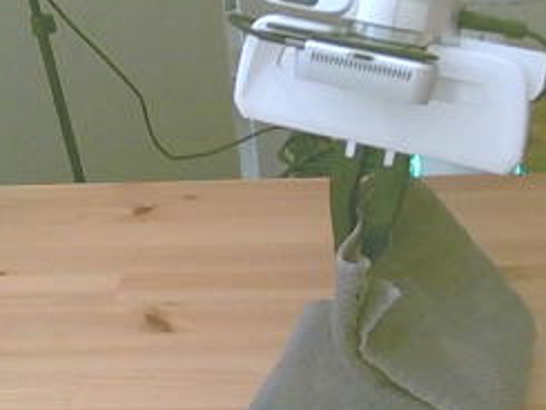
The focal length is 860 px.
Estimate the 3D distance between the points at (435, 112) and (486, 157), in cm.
4.4
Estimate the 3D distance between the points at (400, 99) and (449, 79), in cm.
3.4
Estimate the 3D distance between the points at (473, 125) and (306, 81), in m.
0.12
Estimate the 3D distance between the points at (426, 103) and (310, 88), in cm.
8.0
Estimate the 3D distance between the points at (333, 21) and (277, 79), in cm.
5.7
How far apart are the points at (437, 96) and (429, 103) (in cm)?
0.7
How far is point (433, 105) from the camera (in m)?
0.56
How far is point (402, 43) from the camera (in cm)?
54.6
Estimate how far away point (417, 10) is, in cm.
52.7
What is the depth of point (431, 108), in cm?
55.9
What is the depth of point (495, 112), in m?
0.55
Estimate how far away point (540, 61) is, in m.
0.55
